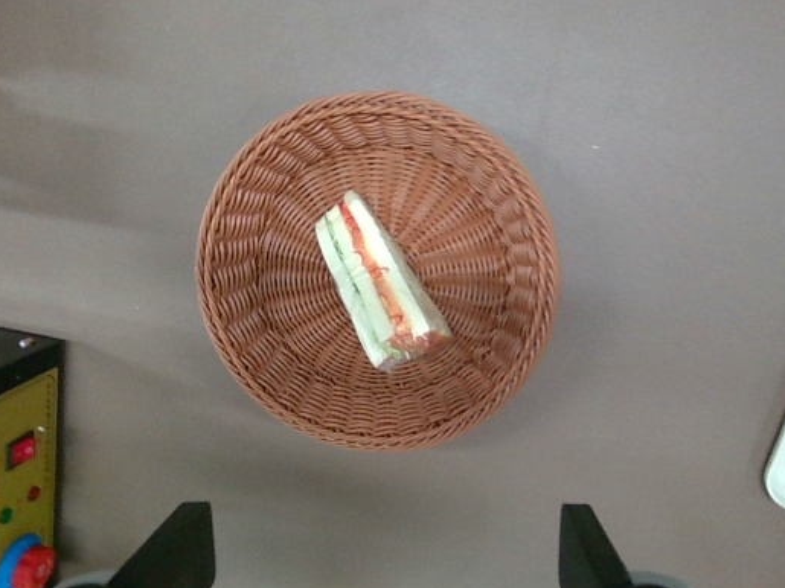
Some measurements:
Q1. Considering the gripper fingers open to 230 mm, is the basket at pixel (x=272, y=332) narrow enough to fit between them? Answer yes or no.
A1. no

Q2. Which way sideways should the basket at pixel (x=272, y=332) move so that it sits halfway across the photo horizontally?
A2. right

